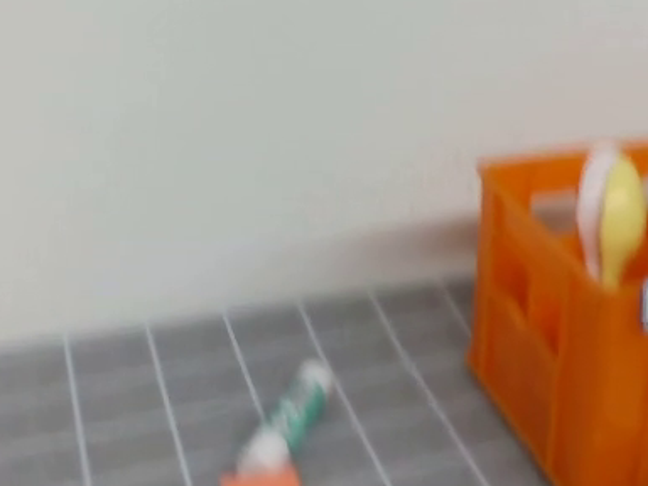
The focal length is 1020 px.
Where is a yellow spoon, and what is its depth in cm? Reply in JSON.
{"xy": [623, 221], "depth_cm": 53.1}
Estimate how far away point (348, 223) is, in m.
0.687
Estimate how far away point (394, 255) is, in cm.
70.8
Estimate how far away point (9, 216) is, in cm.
61.6
